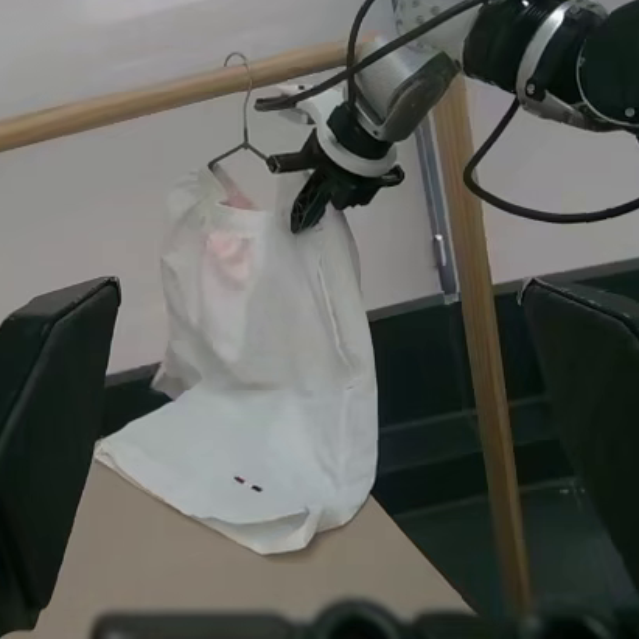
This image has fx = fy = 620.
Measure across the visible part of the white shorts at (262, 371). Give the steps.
Real span ≈ 25.9 cm
Endpoints: (216, 529), (303, 235)
Span in pixels = √((303 - 216)² + (529 - 235)²) = 307 px
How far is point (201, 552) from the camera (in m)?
0.433
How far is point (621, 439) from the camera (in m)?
0.078
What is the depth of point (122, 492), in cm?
52.3
